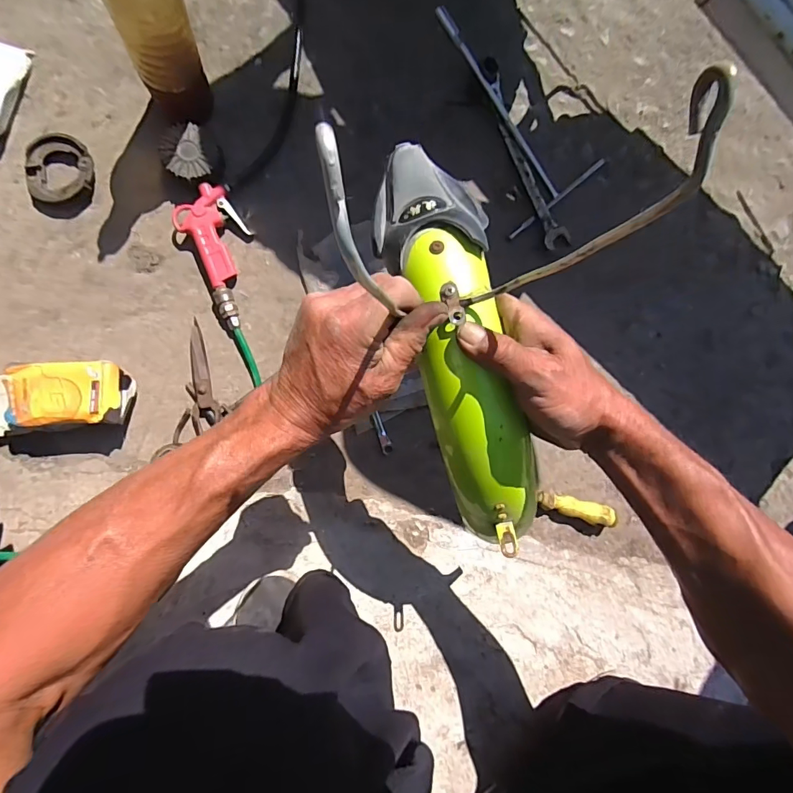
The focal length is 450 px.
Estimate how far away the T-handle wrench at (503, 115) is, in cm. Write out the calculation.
Edge pixels: (439, 5), (555, 250)
Actual size across the line of sight ~ 36.8 cm
Apparent size = sqrt((555 - 439)**2 + (250 - 5)**2) = 271 px
Depth = focal length * actual size / apparent size = 450 * 36.8 / 271 = 61.1 cm
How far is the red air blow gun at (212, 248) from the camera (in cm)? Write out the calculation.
Edge pixels: (178, 205), (239, 328)
Actual size across the line of sight ~ 17.5 cm
Apparent size = sqrt((239 - 178)**2 + (328 - 205)**2) = 137 px
Depth = focal length * actual size / apparent size = 450 * 17.5 / 137 = 57.5 cm
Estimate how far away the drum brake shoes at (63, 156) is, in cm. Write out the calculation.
Edge pixels: (59, 132), (59, 205)
Actual size across the line of sight ~ 9.0 cm
Apparent size = 205 - 132 = 73 px
Depth = focal length * actual size / apparent size = 450 * 9.0 / 73 = 55.5 cm
